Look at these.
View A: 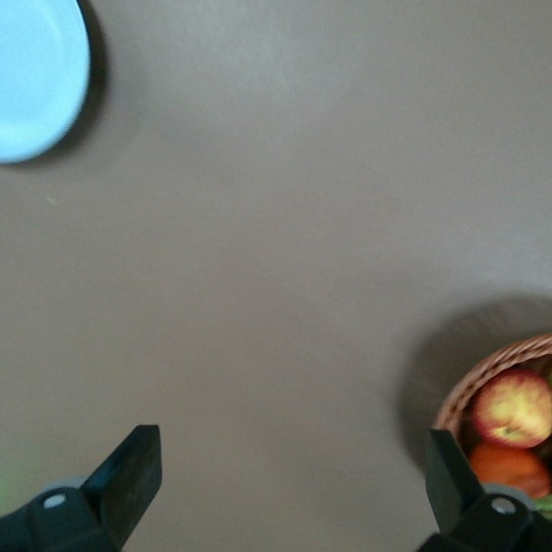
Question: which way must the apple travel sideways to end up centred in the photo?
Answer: Left

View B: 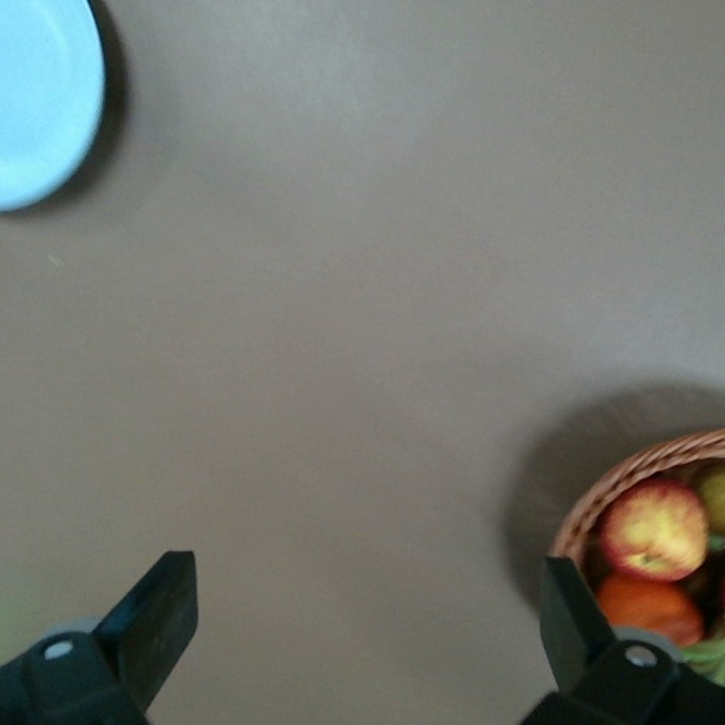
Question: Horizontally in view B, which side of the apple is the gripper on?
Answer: Left

